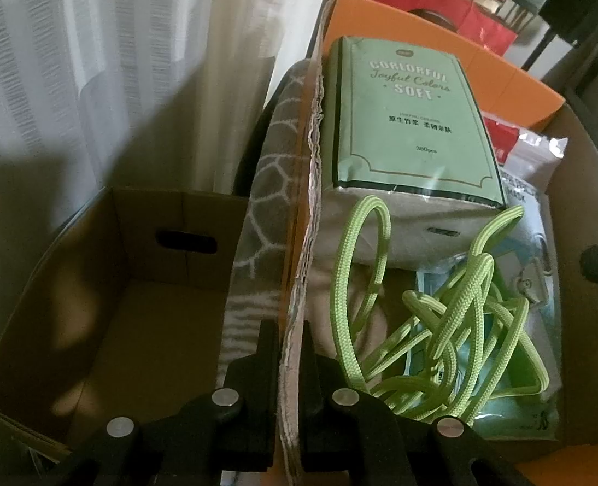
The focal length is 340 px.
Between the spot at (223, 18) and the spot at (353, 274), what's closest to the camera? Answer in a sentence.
That would be the spot at (353, 274).
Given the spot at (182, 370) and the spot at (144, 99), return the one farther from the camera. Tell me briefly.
Looks like the spot at (182, 370).
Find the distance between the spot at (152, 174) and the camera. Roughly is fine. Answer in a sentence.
The depth is 39 cm.
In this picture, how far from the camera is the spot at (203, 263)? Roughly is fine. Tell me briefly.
41 cm or so.
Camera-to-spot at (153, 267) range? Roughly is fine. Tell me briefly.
Roughly 41 cm from the viewpoint.
